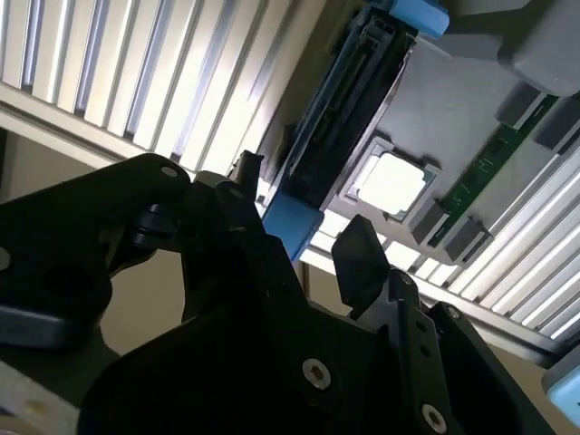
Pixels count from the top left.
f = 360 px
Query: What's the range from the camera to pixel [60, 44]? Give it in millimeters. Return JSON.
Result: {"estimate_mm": 269}
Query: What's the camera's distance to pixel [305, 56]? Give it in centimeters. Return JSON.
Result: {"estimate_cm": 26.0}
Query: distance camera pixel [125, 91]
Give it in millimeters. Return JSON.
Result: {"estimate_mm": 283}
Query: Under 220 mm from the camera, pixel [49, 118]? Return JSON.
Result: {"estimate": false}
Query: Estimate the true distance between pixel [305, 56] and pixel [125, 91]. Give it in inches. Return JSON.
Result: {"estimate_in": 5.7}
